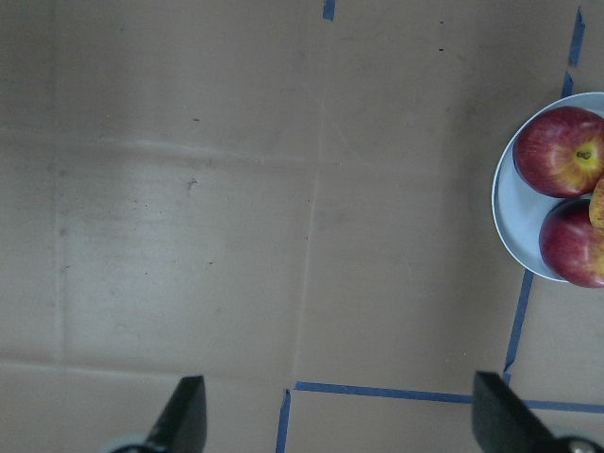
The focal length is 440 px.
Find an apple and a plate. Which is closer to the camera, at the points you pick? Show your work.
Apple: pixel (559, 148), depth ~ 35.6 cm
Plate: pixel (521, 208), depth ~ 43.3 cm
Comparison: 35.6 < 43.3
Answer: apple
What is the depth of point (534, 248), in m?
0.439
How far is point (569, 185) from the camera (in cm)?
36.4
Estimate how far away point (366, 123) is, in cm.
41.7
